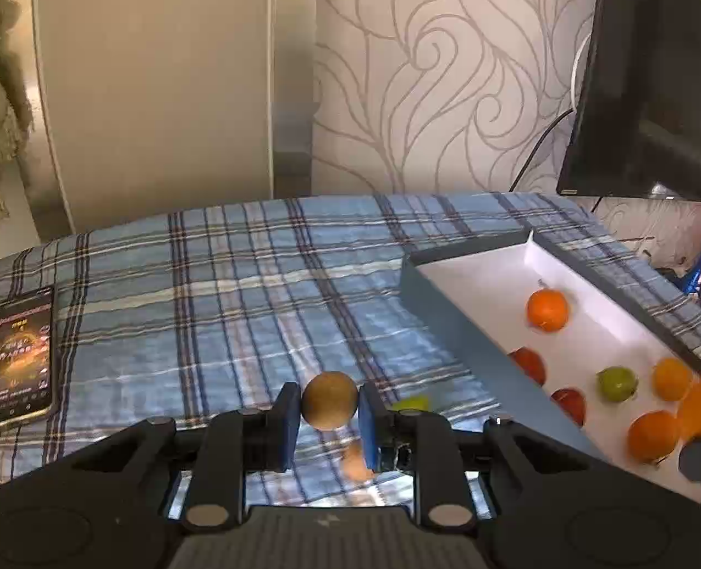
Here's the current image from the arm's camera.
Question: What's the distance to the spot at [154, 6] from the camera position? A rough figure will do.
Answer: Its depth is about 346 millimeters.

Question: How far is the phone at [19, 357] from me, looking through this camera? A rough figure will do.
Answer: Roughly 246 millimeters.

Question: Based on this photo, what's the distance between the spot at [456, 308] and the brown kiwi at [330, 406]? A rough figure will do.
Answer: About 167 millimeters.

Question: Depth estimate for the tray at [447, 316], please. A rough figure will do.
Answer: Maybe 297 millimeters.

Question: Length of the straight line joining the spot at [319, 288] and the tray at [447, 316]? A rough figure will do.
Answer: It comes to 117 millimeters.

